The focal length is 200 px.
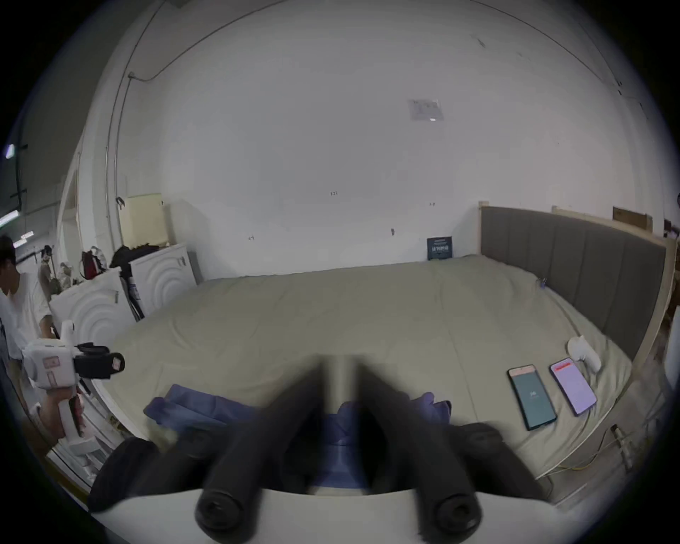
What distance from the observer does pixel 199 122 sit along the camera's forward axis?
1.096m

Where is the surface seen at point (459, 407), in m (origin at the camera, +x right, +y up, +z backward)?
(0.228, -0.257, -0.283)

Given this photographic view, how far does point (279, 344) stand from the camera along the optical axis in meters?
0.559

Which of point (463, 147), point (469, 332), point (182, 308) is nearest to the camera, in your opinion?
point (469, 332)

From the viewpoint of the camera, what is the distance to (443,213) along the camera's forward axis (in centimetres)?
114.3

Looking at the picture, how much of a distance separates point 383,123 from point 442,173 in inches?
19.28

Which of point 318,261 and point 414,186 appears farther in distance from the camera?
point 318,261

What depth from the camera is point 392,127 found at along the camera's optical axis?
101.2 centimetres

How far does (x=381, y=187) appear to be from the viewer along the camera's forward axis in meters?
1.151

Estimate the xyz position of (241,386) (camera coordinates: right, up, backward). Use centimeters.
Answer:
(-24.0, -27.7, -39.9)

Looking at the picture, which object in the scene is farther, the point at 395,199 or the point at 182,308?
the point at 395,199

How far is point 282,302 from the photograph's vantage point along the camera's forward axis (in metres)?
0.837

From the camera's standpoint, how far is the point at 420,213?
116.7 cm

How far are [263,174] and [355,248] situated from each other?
0.810 metres

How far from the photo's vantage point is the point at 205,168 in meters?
1.228

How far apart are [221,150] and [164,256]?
2.953 ft

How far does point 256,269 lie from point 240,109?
126.0 centimetres

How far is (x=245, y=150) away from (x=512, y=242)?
5.656ft

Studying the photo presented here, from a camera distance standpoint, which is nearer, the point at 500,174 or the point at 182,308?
the point at 182,308

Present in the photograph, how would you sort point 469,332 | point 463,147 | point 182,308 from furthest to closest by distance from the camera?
point 463,147
point 182,308
point 469,332

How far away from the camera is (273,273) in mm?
1422

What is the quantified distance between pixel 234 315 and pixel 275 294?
0.751 ft

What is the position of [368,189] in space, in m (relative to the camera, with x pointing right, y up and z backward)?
(0.171, 0.511, -1.164)
